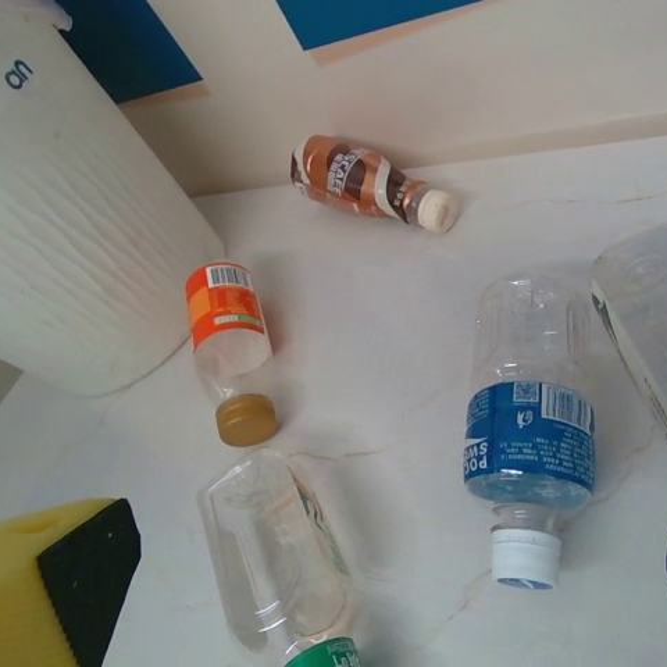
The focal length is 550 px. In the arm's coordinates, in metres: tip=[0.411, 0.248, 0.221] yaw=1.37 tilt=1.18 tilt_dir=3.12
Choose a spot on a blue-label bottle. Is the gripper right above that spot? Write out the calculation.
Blue-label bottle: at (530, 446)
Where the gripper would land: below the picture
Gap right in the picture ≈ 0.002 m
Gap up in the picture ≈ 0.083 m
Picture right, in the arm's axes = (cos(yaw), sin(yaw)) = (cos(1.37), sin(1.37)) = (0.199, 0.980)
Picture up, in the arm's axes = (-sin(yaw), cos(yaw)) = (-0.980, 0.199)
Move = gap right × picture right + gap up × picture up = 0.002 × (0.199, 0.980) + 0.083 × (-0.980, 0.199) = (-0.081, 0.018) m
New position = tip + move = (0.411, 0.248) + (-0.081, 0.018) = (0.330, 0.266) m
Distance to move = √((-0.081)² + 0.018²) = 0.083 m
Lined up (within 0.02 m)? 0.083 ≥ 0.02, so no
